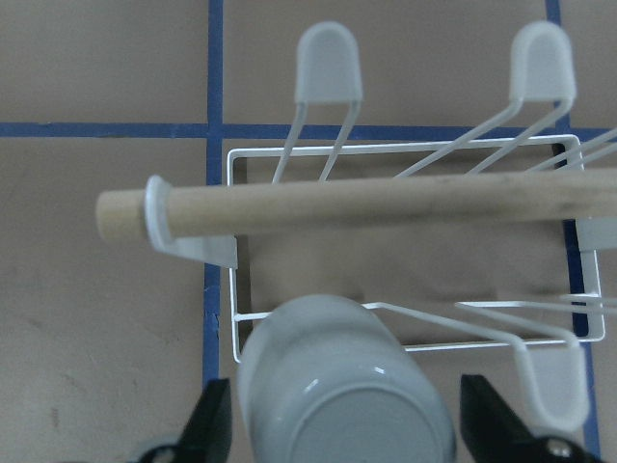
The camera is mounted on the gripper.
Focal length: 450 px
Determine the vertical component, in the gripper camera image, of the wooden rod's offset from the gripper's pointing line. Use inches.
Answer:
Nudge it 2.7 inches up.
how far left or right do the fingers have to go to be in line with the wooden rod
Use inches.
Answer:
It's 1.1 inches left.
